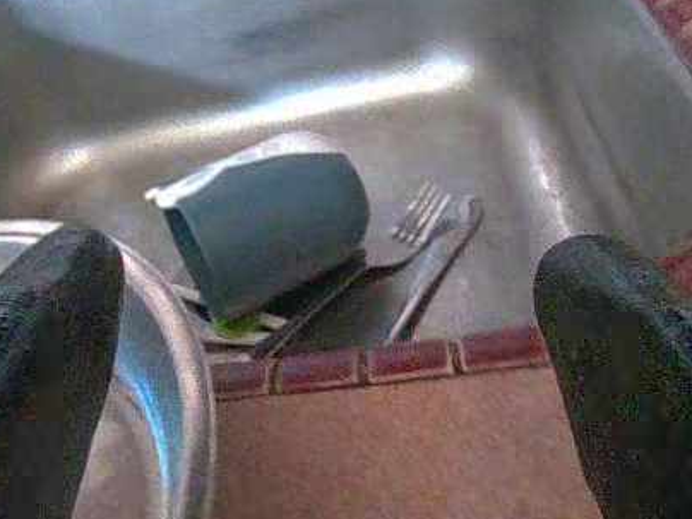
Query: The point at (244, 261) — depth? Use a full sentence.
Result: In this image, the depth of the point at (244, 261) is roughly 0.318 m.
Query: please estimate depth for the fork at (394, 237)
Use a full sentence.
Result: From the lens, the fork at (394, 237) is about 0.377 m away.
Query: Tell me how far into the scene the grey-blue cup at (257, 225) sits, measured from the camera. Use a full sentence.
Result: The z-distance from the camera to the grey-blue cup at (257, 225) is 0.319 m.
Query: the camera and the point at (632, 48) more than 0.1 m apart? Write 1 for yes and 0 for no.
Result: 1
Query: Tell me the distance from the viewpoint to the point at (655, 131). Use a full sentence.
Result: The range from the camera to the point at (655, 131) is 0.229 m.
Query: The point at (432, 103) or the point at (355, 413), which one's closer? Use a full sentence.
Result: Depth-wise, of the point at (355, 413) and the point at (432, 103), the nearer is the point at (355, 413).
